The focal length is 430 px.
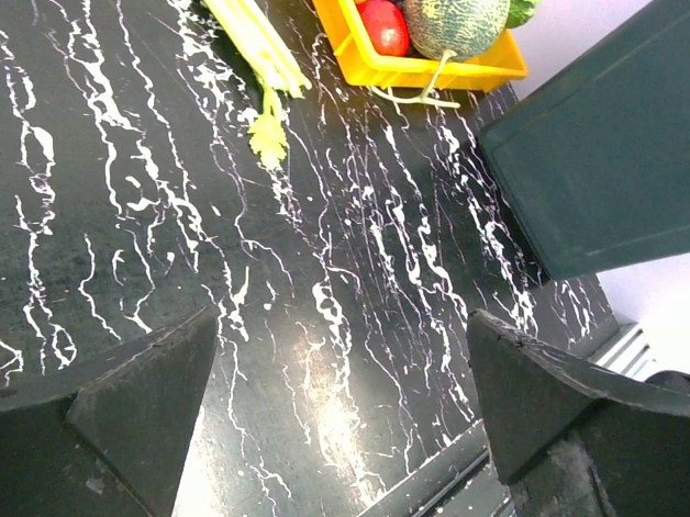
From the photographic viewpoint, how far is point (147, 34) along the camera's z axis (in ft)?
1.29

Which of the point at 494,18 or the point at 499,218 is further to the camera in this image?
the point at 499,218

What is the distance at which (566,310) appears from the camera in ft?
2.17

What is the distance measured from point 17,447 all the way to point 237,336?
0.30 meters

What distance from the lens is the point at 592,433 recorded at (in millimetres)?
72

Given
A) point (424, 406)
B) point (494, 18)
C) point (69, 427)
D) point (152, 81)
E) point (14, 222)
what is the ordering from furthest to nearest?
1. point (494, 18)
2. point (424, 406)
3. point (152, 81)
4. point (14, 222)
5. point (69, 427)

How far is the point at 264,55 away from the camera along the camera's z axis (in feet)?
1.38

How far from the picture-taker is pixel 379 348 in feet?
1.41

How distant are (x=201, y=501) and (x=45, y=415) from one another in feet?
0.93

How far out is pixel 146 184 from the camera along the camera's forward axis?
13.69 inches

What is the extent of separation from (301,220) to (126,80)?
194mm

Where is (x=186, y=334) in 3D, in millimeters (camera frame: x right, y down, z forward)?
(-45, 22, 121)

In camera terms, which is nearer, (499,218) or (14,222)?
(14,222)

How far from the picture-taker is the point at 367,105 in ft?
1.77

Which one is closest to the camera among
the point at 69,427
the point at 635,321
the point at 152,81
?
the point at 69,427

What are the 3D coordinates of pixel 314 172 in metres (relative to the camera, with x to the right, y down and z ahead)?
(-0.032, -0.090, 0.454)

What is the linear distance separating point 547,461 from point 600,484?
0.061ft

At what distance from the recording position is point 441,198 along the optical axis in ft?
1.85

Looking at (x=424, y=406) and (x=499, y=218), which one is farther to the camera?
(x=499, y=218)

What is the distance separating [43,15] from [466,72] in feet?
1.59

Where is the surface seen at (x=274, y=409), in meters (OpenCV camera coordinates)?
(-0.058, 0.124, 0.349)

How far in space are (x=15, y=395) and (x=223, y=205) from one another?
322mm

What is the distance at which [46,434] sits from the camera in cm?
6.6
